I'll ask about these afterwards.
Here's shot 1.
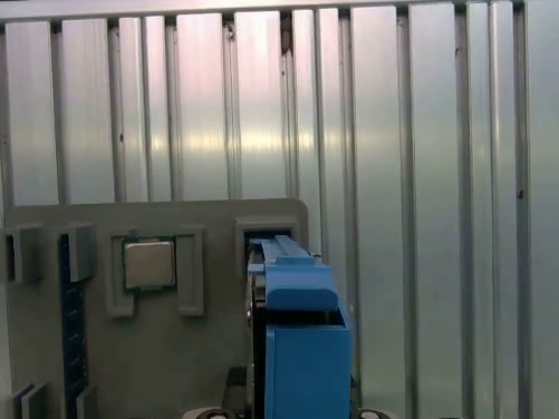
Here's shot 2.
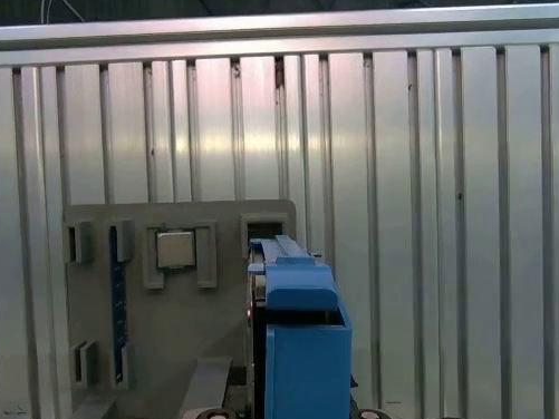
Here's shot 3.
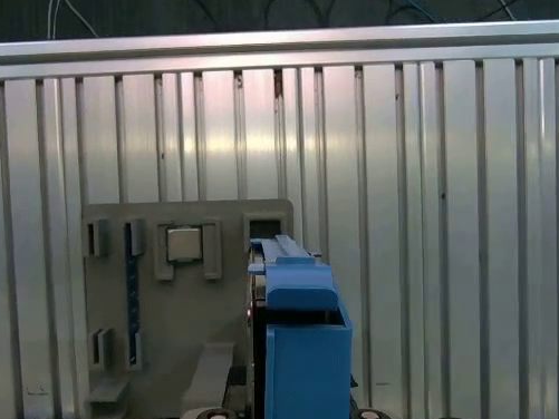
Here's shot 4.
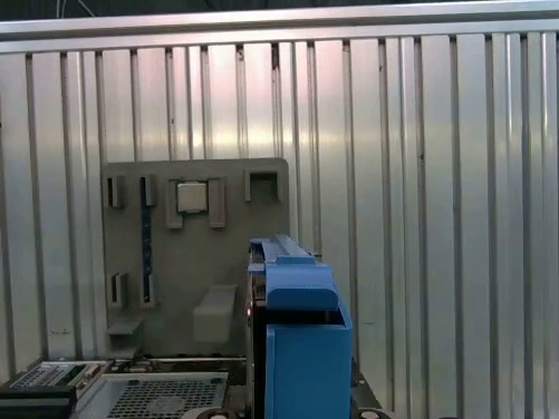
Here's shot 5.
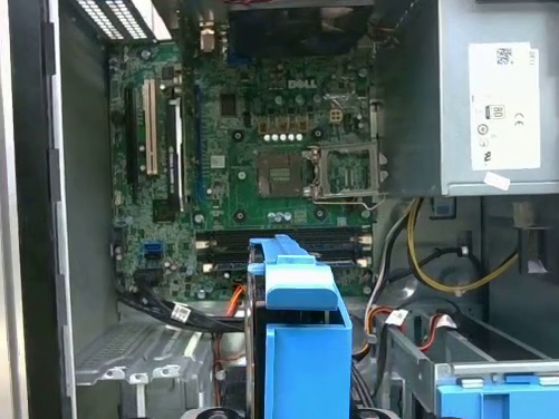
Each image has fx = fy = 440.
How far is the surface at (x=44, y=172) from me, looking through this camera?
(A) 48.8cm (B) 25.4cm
(B)
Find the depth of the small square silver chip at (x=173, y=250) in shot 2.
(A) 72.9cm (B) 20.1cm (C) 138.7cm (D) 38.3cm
(D)
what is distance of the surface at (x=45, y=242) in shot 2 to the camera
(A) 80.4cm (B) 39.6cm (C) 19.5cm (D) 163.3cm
(B)
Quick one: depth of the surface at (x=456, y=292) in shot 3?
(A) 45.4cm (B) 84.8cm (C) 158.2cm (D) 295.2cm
(A)
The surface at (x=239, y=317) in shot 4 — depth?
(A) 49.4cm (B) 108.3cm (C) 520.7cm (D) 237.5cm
(A)
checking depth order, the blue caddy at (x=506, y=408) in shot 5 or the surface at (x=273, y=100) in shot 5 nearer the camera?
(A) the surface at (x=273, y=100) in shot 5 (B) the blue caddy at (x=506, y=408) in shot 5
(B)
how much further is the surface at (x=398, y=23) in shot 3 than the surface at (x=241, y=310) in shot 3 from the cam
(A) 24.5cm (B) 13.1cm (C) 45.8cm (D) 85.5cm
(D)
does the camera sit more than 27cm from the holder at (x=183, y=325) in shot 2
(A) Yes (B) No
(A)
